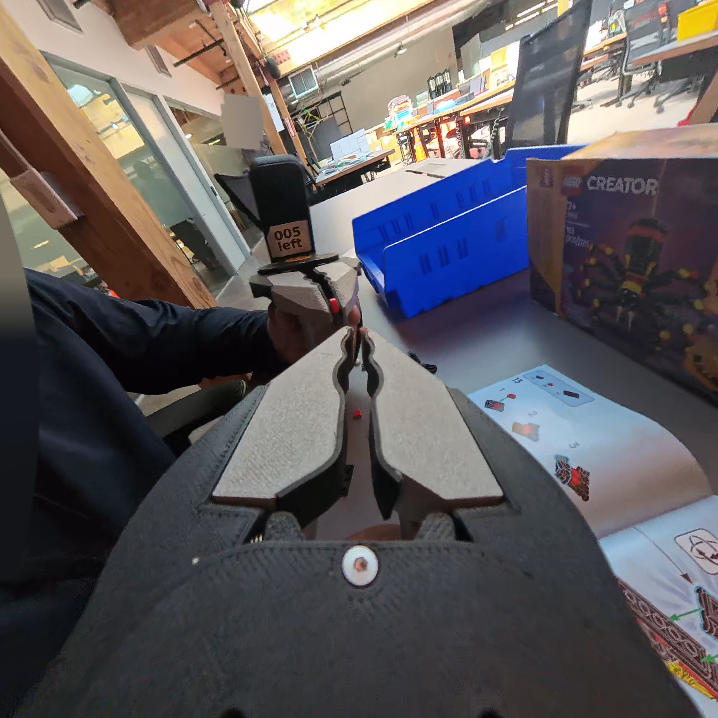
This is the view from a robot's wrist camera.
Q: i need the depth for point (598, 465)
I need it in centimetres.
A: 16.8 centimetres, roughly.
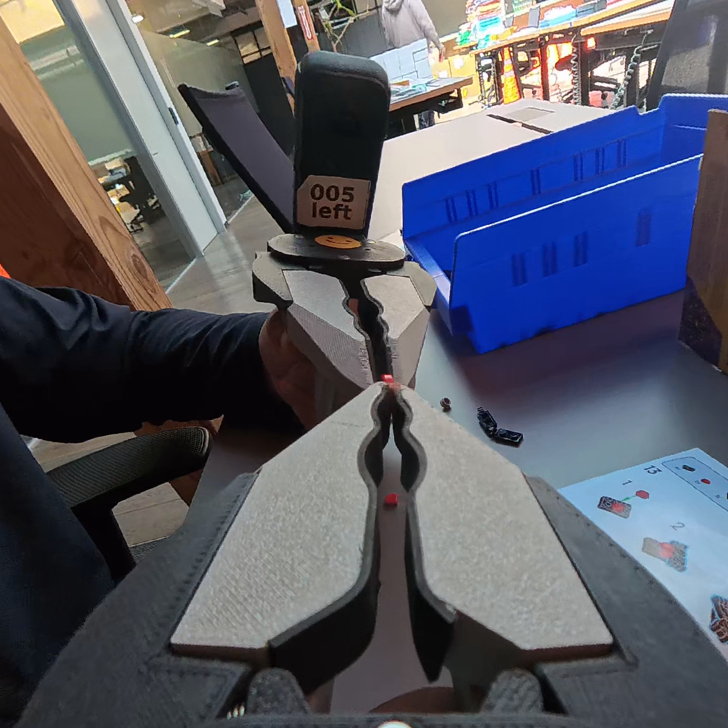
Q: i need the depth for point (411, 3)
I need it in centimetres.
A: 364.8 centimetres, roughly.
